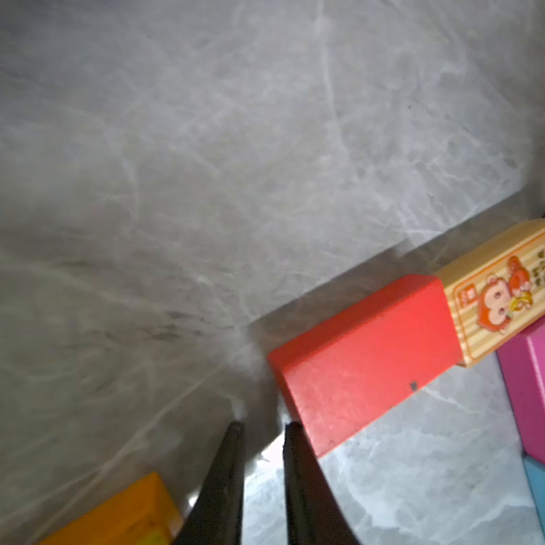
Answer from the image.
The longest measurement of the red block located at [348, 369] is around 6.1 centimetres.
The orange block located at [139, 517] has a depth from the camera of 7.8 centimetres.
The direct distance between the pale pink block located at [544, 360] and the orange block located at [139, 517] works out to 14.6 centimetres.
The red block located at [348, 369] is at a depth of 9.2 centimetres.
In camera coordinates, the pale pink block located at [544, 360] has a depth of 11.6 centimetres.
